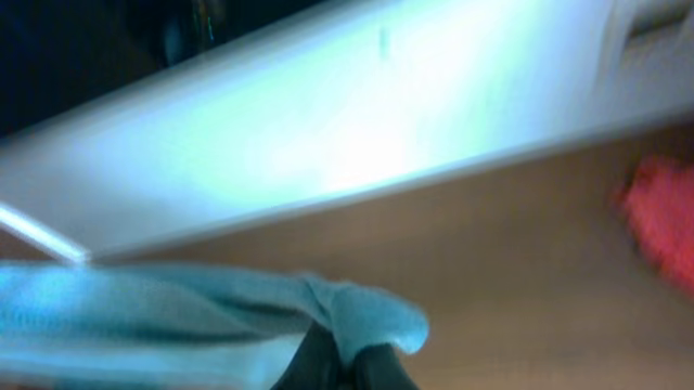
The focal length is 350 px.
Camera-to-spot at (428, 51) range? 58.1 cm
What depth would a depth sensor at the camera report for the spot at (367, 99)? 64.9 cm
Would you say the spot at (264, 49) sits under 36 cm away from the camera? (yes/no) No
Would you say the spot at (129, 117) sits under 100 cm away from the camera? (yes/no) Yes
Checking: how far is the spot at (491, 49) from my camera right now? 57.9 cm
Could you tell me how far apart the spot at (129, 117) and the spot at (618, 335) really are? 89.4 cm
Please tell me the depth of the spot at (618, 335) as seen from the camera. 49.4 cm
